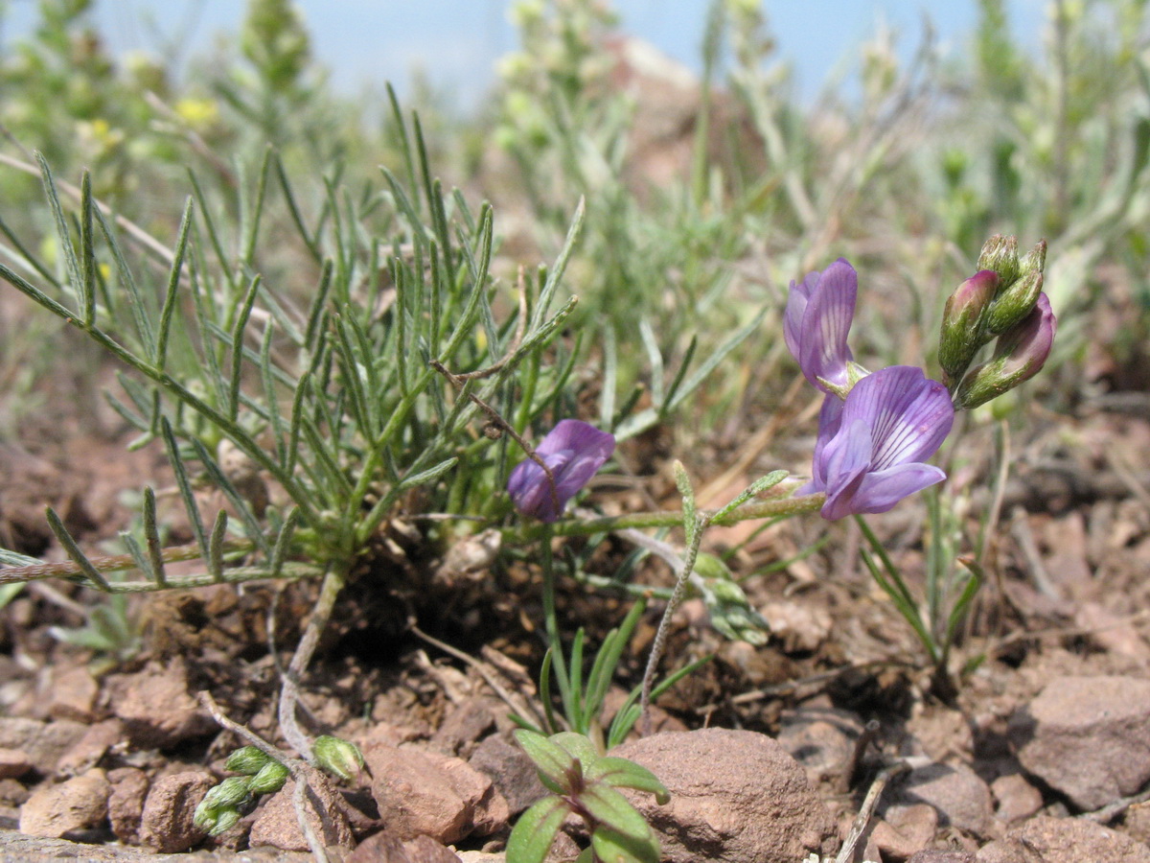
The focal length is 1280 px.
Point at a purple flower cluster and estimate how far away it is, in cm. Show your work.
Position in the image: (862, 405)
Opposite edges: (813, 274), (896, 501)
Size in the image = √((896 − 813)² + (501 − 274)²) = 242 px
Real size ≈ 2.8 cm
Distance = focal length × real size ÷ size in the image = 1280 × 2.8 ÷ 242 = 14.8 cm
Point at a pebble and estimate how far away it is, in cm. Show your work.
Position in the image: (173, 811)
Opposite edges: (155, 851), (192, 771)
Size in the image = √((192 − 155)² + (851 − 771)²) = 88 px
Real size ≈ 1.0 cm
Distance = focal length × real size ÷ size in the image = 1280 × 1.0 ÷ 88 = 14.5 cm
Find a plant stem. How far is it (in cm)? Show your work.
Position in the image: (667, 518)
Opposite edges: (504, 534), (823, 501)
Size in the image = √((823 − 504)² + (534 − 501)²) = 321 px
Real size ≈ 4.0 cm
Distance = focal length × real size ÷ size in the image = 1280 × 4.0 ÷ 321 = 16.0 cm
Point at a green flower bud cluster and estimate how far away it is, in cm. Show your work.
Position in the image: (999, 320)
Opposite edges: (968, 408), (1017, 242)
Size in the image = √((1017 − 968)² + (408 − 242)²) = 173 px
Real size ≈ 1.9 cm
Distance = focal length × real size ÷ size in the image = 1280 × 1.9 ÷ 173 = 14.1 cm
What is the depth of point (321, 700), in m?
0.177
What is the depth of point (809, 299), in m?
0.150
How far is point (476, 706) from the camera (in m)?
0.175
